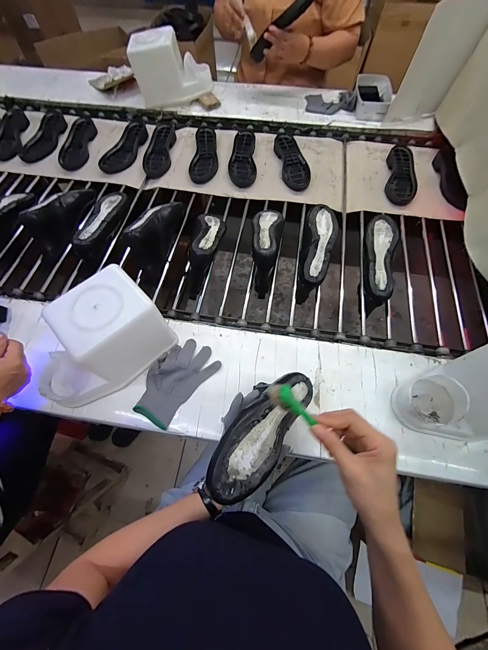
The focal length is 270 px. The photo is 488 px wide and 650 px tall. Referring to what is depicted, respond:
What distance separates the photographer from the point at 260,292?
713 millimetres

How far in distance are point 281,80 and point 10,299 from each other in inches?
50.43

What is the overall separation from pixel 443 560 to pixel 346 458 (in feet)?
3.099

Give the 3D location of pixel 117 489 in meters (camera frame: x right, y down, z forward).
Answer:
(-0.534, 0.694, 1.146)

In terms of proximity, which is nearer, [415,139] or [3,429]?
[3,429]

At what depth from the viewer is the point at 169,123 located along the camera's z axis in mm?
1032

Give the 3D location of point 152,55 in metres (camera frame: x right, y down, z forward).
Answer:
(-0.302, -0.892, 0.896)

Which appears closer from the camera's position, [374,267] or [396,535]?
[396,535]

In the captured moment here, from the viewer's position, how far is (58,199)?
74.0 centimetres

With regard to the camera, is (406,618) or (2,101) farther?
(2,101)

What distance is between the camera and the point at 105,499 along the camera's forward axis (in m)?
1.133

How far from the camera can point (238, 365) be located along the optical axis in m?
0.572

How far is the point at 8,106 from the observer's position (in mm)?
1077

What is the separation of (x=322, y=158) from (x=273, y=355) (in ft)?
2.466

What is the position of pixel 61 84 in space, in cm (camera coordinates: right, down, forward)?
(-71.1, -93.9, 105.8)

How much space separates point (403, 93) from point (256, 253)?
820 mm

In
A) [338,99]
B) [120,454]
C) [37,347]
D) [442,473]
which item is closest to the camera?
[442,473]

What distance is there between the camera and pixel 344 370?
0.565m

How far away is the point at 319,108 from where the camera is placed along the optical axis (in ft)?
3.316

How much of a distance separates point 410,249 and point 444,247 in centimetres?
10.1

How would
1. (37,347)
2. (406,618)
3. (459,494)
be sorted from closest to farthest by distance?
(406,618) → (37,347) → (459,494)

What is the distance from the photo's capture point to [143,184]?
88.3 centimetres

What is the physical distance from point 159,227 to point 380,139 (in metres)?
0.877
